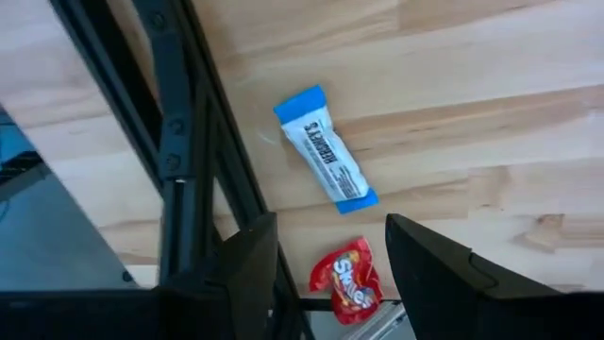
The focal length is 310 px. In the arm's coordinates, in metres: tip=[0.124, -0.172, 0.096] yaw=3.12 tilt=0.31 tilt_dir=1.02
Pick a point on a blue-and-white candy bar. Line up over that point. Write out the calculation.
Blue-and-white candy bar: at (326, 162)
Where the gripper would land: (347, 107)
Error right in the image: about -0.011 m
Error up in the image: about -0.032 m
Image right, in the arm's axes = (cos(yaw), sin(yaw)) = (cos(3.12), sin(3.12)) = (-1.000, 0.022)
Image up, in the arm's axes = (-sin(yaw), cos(yaw)) = (-0.022, -1.000)
Move = error right * image right + error up * image up = -0.011 * (-1.000, 0.022) + (-0.032) * (-0.022, -1.000) = (0.012, 0.032) m
New position = tip + move = (0.124, -0.172) + (0.012, 0.032) = (0.136, -0.140) m
Distance to move = sqrt(0.012^2 + 0.032^2) = 0.034 m
Lined up already (within 0.02 m)? 0.034 >= 0.02, so no
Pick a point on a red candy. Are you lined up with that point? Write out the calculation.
Red candy: at (347, 280)
Where the gripper would land: (347, 107)
Error right in the image: about 0.012 m
Error up in the image: about -0.144 m
Image right, in the arm's axes = (cos(yaw), sin(yaw)) = (cos(3.12), sin(3.12)) = (-1.000, 0.022)
Image up, in the arm's axes = (-sin(yaw), cos(yaw)) = (-0.022, -1.000)
Move = error right * image right + error up * image up = 0.012 * (-1.000, 0.022) + (-0.144) * (-0.022, -1.000) = (-0.009, 0.144) m
New position = tip + move = (0.124, -0.172) + (-0.009, 0.144) = (0.115, -0.028) m
Distance to move = sqrt((-0.009)^2 + 0.144^2) = 0.144 m
Lined up (within 0.02 m)? 0.144 >= 0.02, so no
